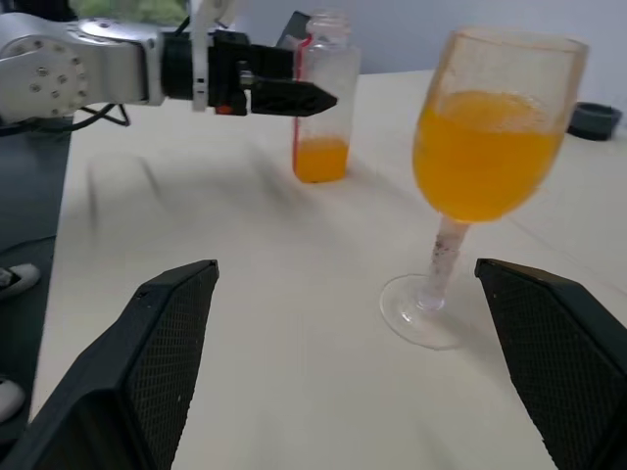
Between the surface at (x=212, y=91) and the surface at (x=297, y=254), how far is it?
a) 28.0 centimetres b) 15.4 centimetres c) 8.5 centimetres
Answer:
b
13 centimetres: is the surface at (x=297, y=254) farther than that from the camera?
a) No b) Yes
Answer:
b
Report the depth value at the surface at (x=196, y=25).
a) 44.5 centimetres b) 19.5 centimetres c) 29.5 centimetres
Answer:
c
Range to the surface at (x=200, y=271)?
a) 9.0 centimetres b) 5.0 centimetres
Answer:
a
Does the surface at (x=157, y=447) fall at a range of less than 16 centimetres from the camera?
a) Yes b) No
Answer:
a
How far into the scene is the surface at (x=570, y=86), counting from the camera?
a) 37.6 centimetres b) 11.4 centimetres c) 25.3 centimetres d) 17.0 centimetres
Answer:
d
